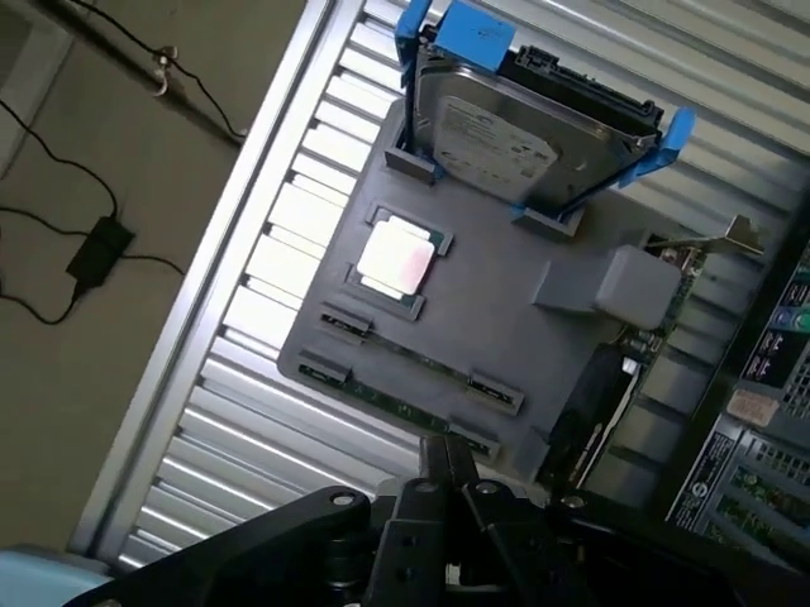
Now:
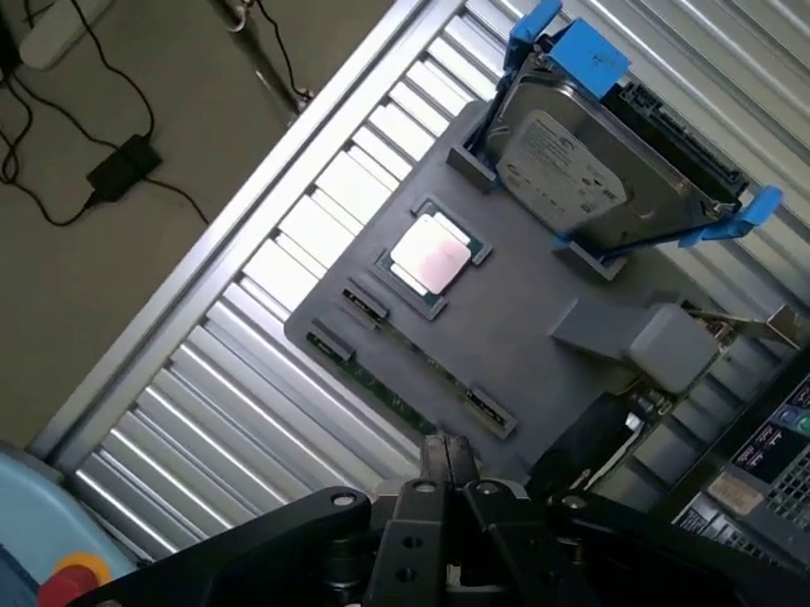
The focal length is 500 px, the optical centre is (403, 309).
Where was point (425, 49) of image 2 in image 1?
[338, 63]
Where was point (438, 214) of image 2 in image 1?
[392, 217]
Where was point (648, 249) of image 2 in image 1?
[601, 195]
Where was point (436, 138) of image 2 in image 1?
[371, 145]
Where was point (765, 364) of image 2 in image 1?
[749, 273]
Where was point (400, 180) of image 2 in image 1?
[348, 194]
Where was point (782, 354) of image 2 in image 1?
[763, 259]
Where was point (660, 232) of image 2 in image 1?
[601, 177]
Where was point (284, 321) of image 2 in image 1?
[275, 360]
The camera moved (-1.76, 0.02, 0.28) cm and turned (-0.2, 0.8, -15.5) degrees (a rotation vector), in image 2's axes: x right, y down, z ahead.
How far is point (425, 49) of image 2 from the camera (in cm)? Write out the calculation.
In image 1: (338, 63)
Lens distortion: small
Without the rotation = (338, 63) rotated by (0.2, -0.8, 15.5) degrees = (399, 51)
Disparity in x = 399 - 425 = -26 px
Pixels from centre = 399 - 403 = -4 px
Depth = (focal length * move right - pixels from centre * move ahead) / disparity = (500 * (-1.76) - (-4) * 0.28) / (-26) = (-880 - (-1.12)) / (-26) = -878.88 / (-26) = 33.8 cm
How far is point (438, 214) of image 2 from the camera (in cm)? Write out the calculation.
In image 1: (392, 217)
Lens distortion: small
Without the rotation = (392, 217) rotated by (0.2, -0.8, 15.5) degrees = (410, 215)
Disparity in x = 410 - 438 = -28 px
Pixels from centre = 410 - 403 = 7 px
Depth = (focal length * move right - pixels from centre * move ahead) / disparity = (500 * (-1.76) - 7 * 0.28) / (-28) = (-880 - 1.96) / (-28) = -881.96 / (-28) = 31.5 cm
